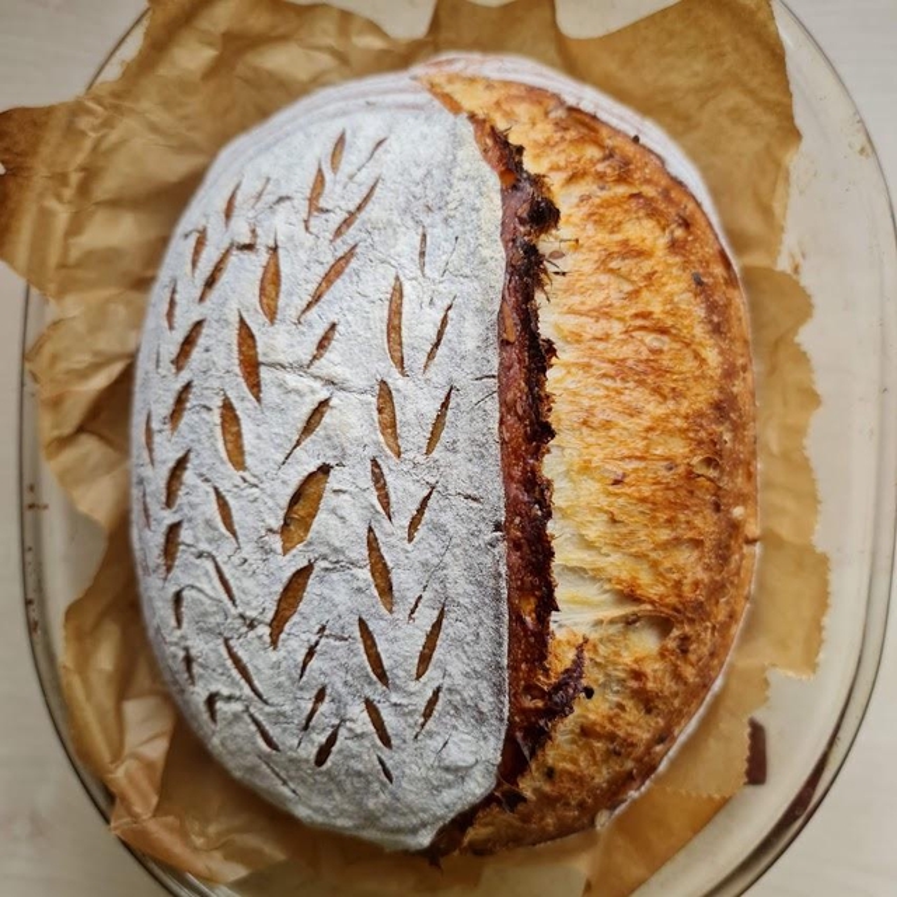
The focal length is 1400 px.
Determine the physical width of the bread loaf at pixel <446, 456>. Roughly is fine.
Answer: The bread loaf at pixel <446, 456>: about 19 cm.
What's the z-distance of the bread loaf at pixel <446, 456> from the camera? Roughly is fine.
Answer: I'd estimate 42 cm.
